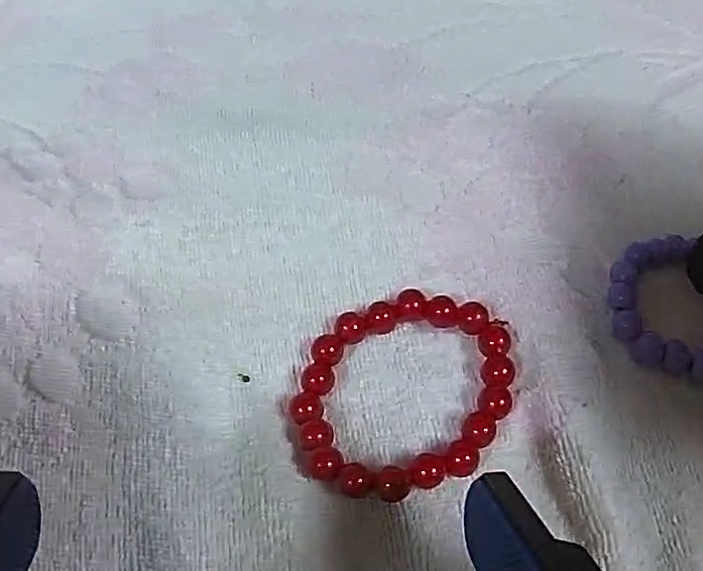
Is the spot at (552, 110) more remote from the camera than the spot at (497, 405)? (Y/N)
Y.
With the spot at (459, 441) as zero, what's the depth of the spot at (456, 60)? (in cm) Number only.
9.9
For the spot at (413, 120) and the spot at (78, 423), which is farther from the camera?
spot at (413, 120)
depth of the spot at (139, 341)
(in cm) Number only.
16.8
